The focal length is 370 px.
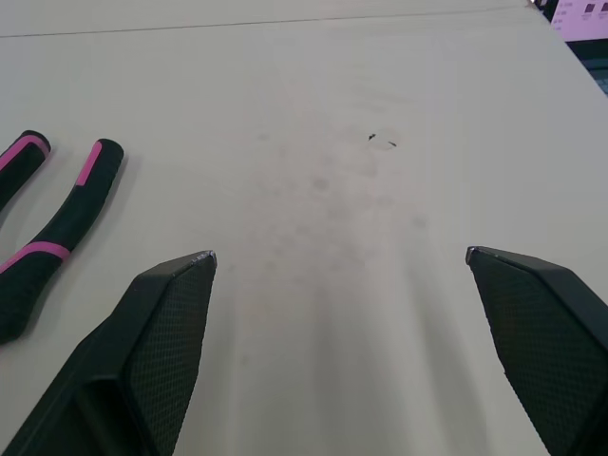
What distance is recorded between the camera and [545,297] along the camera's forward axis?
69mm

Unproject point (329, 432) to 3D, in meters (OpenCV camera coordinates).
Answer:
(0.008, 0.065, 0.118)

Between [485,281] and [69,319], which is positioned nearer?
[485,281]

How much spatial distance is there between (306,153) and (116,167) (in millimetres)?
92

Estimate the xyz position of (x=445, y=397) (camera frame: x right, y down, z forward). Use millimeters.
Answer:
(46, 56, 122)

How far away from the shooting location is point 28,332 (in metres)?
0.139

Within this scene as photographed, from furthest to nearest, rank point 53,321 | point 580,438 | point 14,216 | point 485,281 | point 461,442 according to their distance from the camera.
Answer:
point 14,216 → point 53,321 → point 461,442 → point 485,281 → point 580,438

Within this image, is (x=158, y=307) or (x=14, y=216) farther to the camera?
(x=14, y=216)

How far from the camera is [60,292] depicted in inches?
5.80

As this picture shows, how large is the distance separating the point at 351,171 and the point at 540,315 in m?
0.122

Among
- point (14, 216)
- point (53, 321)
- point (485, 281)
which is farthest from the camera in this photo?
point (14, 216)

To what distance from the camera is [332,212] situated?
0.169 metres

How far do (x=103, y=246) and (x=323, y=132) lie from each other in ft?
0.391

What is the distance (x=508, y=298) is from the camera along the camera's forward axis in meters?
0.082

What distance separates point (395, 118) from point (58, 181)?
175 mm

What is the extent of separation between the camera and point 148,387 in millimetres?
60

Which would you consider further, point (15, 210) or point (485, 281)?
point (15, 210)

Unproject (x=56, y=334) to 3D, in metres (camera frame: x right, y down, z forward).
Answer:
(-0.093, 0.040, 0.138)

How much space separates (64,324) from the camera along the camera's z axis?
0.140 m

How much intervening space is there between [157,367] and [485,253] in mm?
77

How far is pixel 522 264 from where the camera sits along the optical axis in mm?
78

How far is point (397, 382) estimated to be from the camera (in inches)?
4.96

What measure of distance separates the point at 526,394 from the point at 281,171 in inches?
5.40
